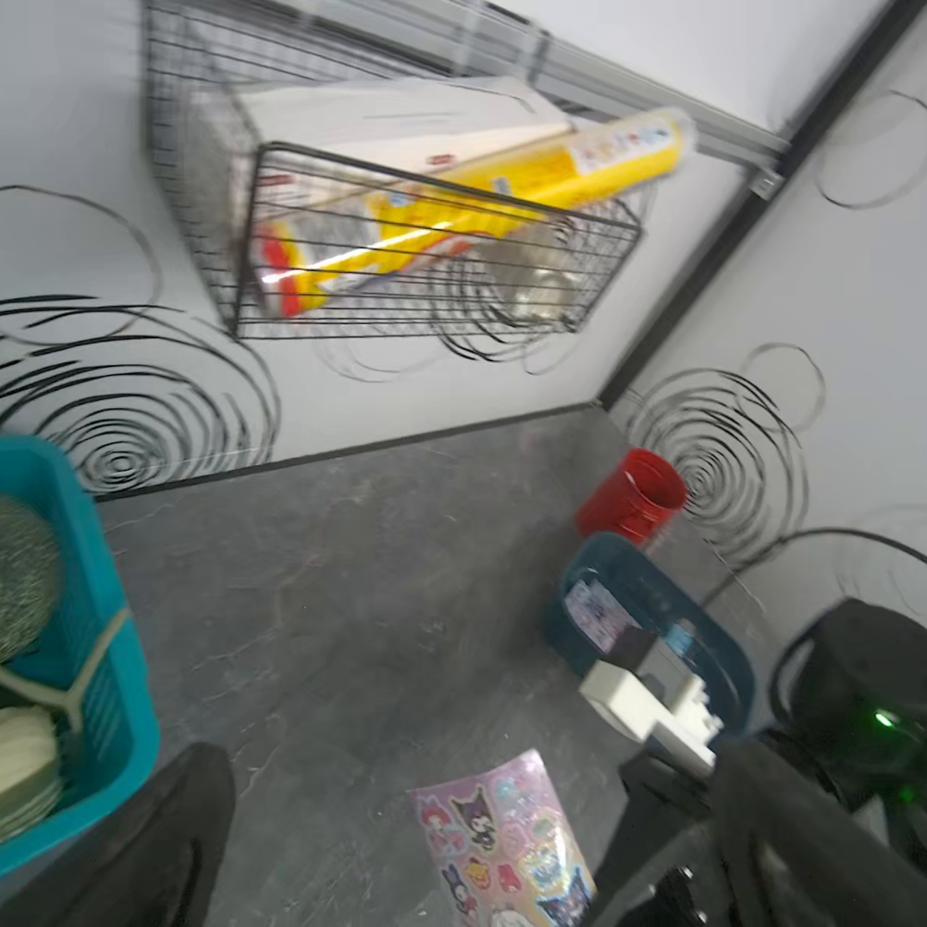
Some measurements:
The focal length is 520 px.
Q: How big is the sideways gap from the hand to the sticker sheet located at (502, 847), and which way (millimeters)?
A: right: 17 millimetres
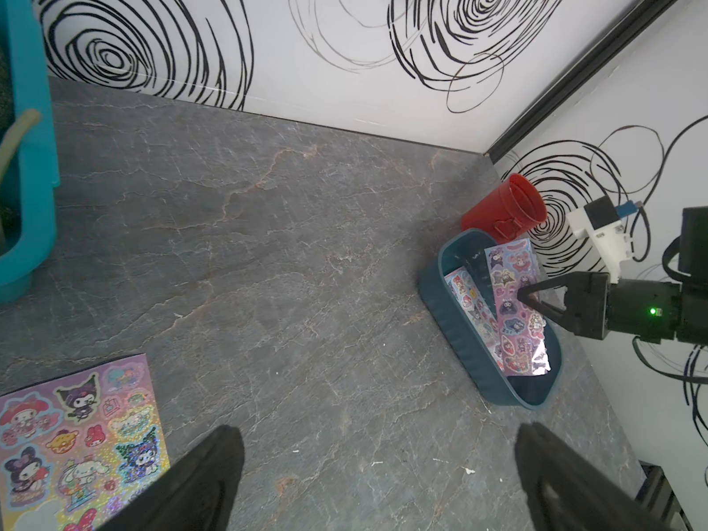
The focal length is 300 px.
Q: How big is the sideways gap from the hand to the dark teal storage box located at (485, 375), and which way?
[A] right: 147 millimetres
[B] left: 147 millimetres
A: A
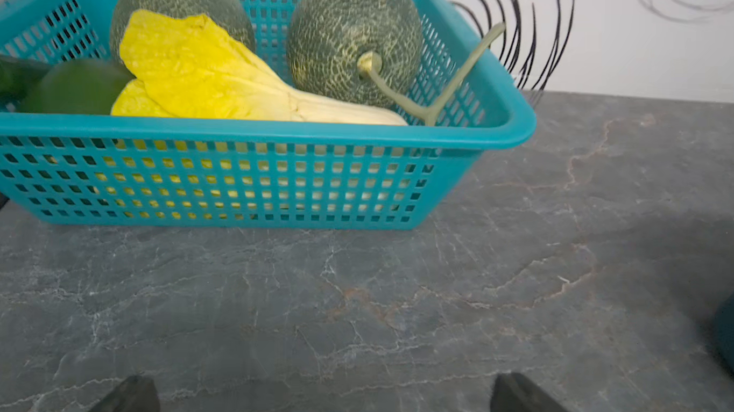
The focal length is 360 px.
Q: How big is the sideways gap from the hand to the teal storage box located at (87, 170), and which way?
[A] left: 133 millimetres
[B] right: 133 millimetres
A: A
